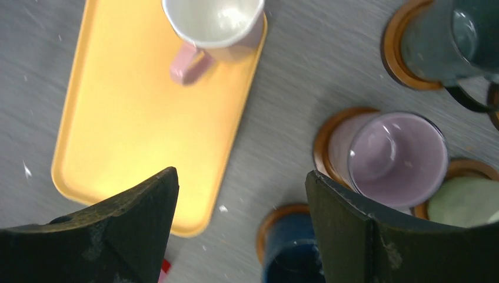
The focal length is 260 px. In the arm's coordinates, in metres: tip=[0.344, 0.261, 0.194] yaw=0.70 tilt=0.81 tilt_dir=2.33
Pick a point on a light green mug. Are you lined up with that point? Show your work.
Light green mug: at (463, 203)
Going straight down, the gripper lands at: (252, 150)
Error right in the picture ≈ 0.223 m
Error up in the picture ≈ -0.050 m
Picture right, in the arm's axes = (cos(yaw), sin(yaw)) = (cos(0.70), sin(0.70)) = (0.765, 0.644)
Picture up, in the arm's axes = (-sin(yaw), cos(yaw)) = (-0.644, 0.765)
Move = error right × picture right + error up × picture up = 0.223 × (0.765, 0.644) + (-0.050) × (-0.644, 0.765) = (0.203, 0.105) m
New position = tip + move = (0.344, 0.261) + (0.203, 0.105) = (0.547, 0.366) m
Length of the move = √(0.203² + 0.105²) = 0.229 m
Lined up (within 0.02 m)? 0.229 ≥ 0.02, so no
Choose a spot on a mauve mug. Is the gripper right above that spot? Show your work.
Mauve mug: at (389, 155)
Going straight down, the gripper lands at: (252, 150)
Error right in the picture ≈ 0.164 m
Error up in the picture ≈ -0.005 m
Picture right, in the arm's axes = (cos(yaw), sin(yaw)) = (cos(0.70), sin(0.70)) = (0.765, 0.644)
Picture up, in the arm's axes = (-sin(yaw), cos(yaw)) = (-0.644, 0.765)
Move = error right × picture right + error up × picture up = 0.164 × (0.765, 0.644) + (-0.005) × (-0.644, 0.765) = (0.129, 0.102) m
New position = tip + move = (0.344, 0.261) + (0.129, 0.102) = (0.473, 0.363) m
Length of the move = √(0.129² + 0.102²) = 0.164 m
Lined up (within 0.02 m)? 0.164 ≥ 0.02, so no
